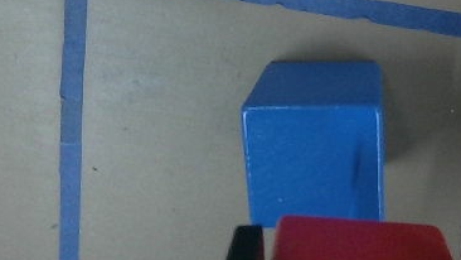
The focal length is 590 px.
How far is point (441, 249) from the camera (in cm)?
16.1
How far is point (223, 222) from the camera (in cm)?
27.4
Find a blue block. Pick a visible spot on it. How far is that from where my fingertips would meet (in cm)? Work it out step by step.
Where the fingertips would meet: at (361, 255), depth ≈ 16.0 cm
Blue block: at (314, 112), depth ≈ 20.2 cm
Ahead = object depth − fingertip depth = 20.2 − 16.0 = 4.2 cm
Right of the fingertips ≈ -1.3 cm
Down from the fingertips ≈ -3.4 cm
Distance = √(ahead² + right² + down²) = √(4.2² + (-1.3)² + (-3.4)²) = 5.6 cm
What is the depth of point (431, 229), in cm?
17.2
